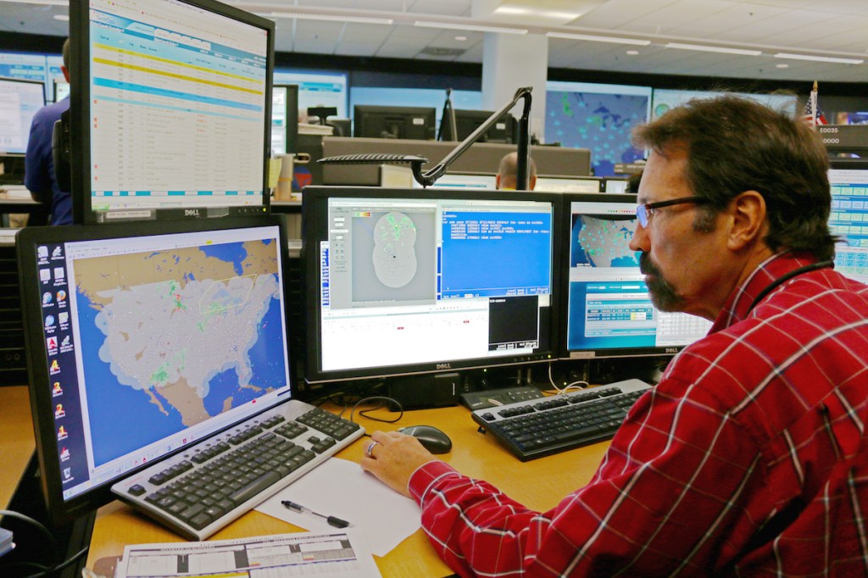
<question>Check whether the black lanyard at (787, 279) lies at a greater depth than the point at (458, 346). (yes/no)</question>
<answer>no</answer>
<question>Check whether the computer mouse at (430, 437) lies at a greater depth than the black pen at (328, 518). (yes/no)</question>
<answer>yes</answer>
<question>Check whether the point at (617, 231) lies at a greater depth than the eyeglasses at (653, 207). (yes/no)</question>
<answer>yes</answer>
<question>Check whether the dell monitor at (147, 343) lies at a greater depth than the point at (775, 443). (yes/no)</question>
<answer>yes</answer>
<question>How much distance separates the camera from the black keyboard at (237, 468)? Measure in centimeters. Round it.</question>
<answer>147 centimeters</answer>
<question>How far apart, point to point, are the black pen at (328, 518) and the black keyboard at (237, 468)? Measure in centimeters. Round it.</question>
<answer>18 centimeters</answer>
